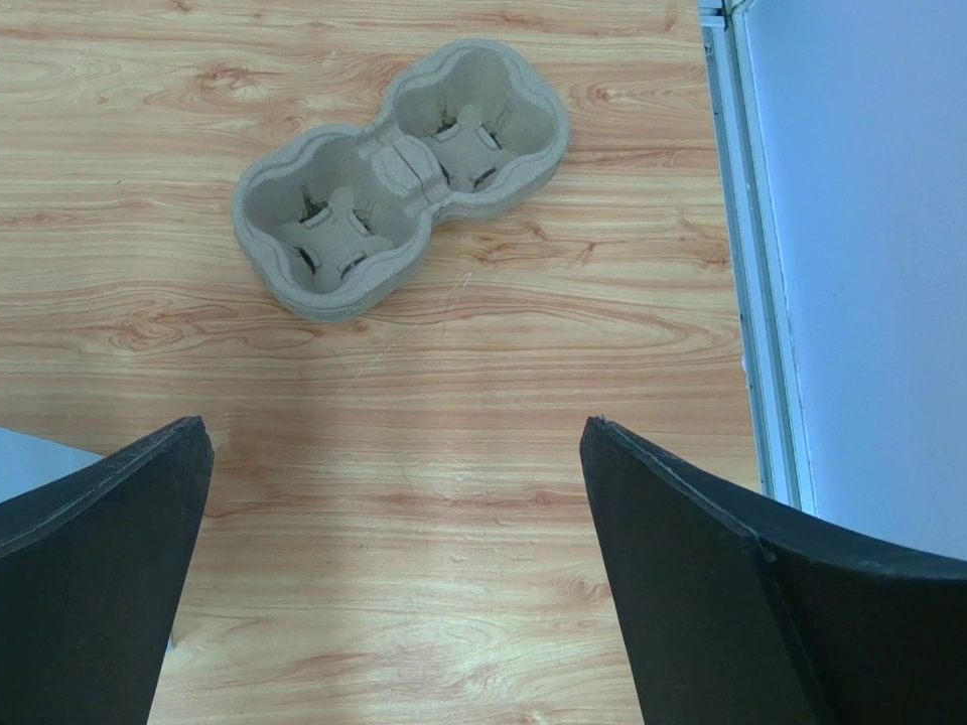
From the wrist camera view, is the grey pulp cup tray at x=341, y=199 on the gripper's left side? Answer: Yes
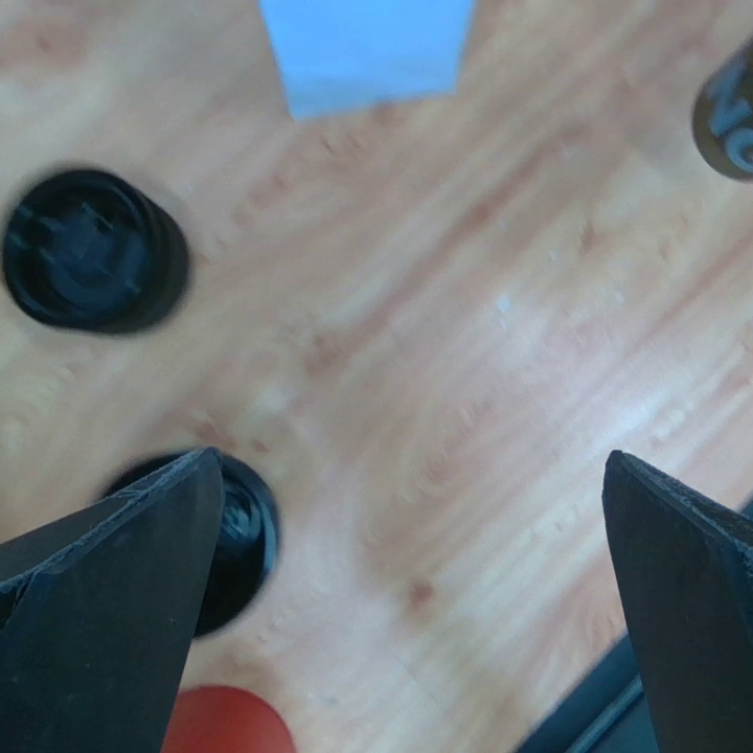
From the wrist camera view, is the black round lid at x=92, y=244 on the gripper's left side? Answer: Yes
